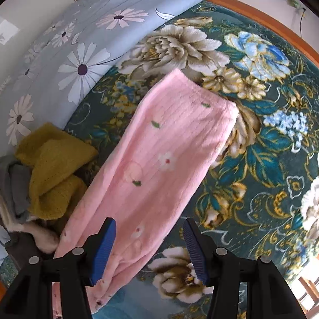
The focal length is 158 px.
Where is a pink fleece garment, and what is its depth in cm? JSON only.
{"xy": [158, 163], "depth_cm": 28.4}
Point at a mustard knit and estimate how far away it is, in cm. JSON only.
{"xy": [55, 168], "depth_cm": 27.3}
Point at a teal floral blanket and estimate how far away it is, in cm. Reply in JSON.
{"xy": [273, 158], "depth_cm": 23.4}
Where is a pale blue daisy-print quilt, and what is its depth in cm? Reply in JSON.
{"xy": [63, 66], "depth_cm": 30.8}
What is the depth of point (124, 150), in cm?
27.7
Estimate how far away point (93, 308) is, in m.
0.294
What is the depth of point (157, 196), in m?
0.281
